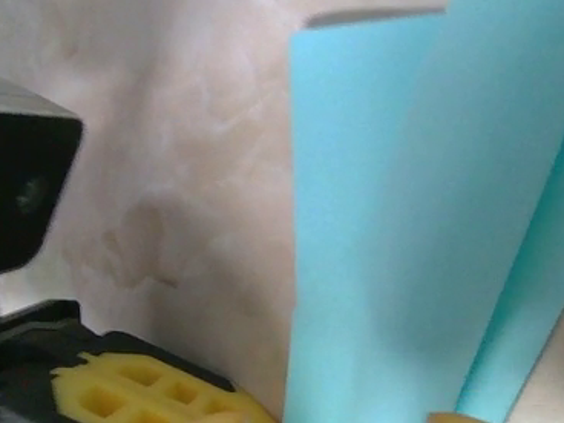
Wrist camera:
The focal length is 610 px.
the spot at (80, 377) or the spot at (20, 281) farther away ... The spot at (20, 281).
the paper plane at (455, 224) observed depth ... 10.4 cm.
viewer distance to the spot at (124, 14) ... 19.2 cm.
the spot at (203, 333) range from camera ... 17.6 cm.
